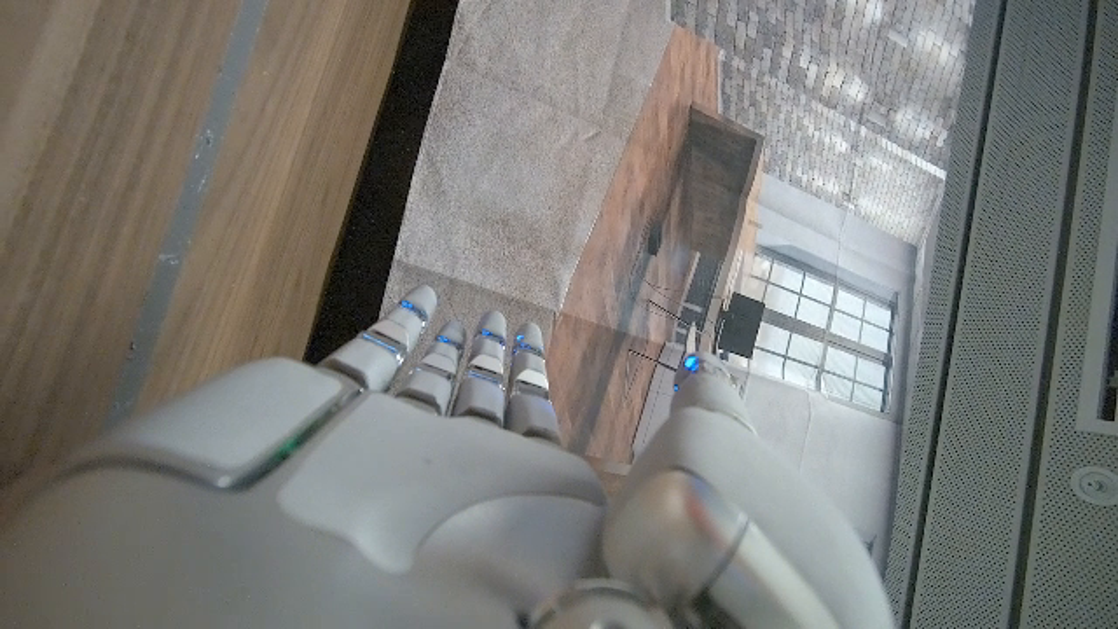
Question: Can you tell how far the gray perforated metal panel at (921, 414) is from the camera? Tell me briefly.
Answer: About 113.0 cm.

